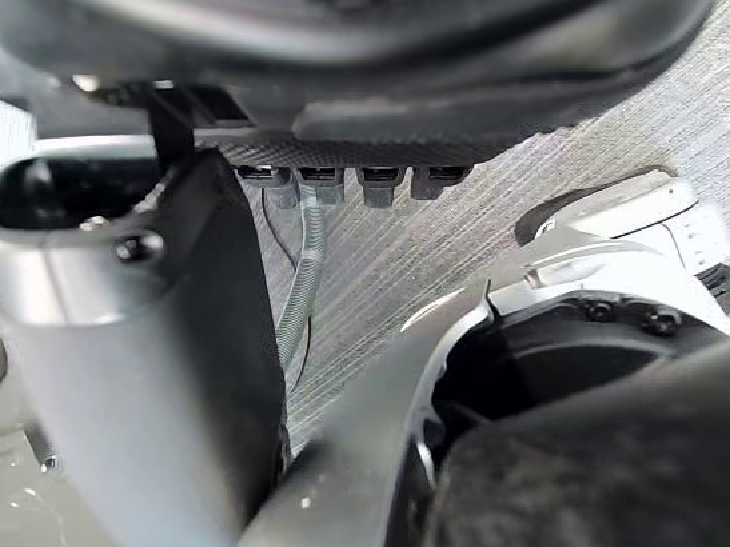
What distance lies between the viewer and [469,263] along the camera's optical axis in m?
0.662

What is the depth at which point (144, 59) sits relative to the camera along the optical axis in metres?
0.045

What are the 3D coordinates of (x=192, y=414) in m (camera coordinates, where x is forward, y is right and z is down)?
(0.053, -0.023, 0.019)

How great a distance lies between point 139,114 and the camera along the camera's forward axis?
0.051 metres

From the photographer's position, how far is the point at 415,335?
104mm

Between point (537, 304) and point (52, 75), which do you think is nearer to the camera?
point (52, 75)

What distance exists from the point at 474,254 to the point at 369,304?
24.0 centimetres

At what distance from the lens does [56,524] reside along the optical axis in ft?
0.744

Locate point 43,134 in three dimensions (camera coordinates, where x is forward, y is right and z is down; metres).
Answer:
(0.051, -0.042, -0.018)

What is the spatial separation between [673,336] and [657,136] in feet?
1.627

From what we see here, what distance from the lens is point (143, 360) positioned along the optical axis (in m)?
0.047

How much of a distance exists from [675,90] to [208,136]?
1.929 feet

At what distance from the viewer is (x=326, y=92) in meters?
0.051

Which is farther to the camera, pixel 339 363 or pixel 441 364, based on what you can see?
pixel 339 363

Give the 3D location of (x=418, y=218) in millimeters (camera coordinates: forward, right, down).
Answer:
(696, 90, -94)

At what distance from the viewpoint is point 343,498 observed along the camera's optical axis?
0.061m

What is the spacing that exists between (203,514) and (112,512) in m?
0.013

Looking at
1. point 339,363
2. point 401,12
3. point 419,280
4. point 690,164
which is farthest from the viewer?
point 339,363

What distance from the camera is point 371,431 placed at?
0.071 metres

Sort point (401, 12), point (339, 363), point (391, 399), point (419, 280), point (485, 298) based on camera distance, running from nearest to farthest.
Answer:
1. point (401, 12)
2. point (391, 399)
3. point (485, 298)
4. point (419, 280)
5. point (339, 363)

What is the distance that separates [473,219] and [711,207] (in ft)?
0.929

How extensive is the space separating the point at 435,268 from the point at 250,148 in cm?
63.3

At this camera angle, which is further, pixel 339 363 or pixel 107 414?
pixel 339 363
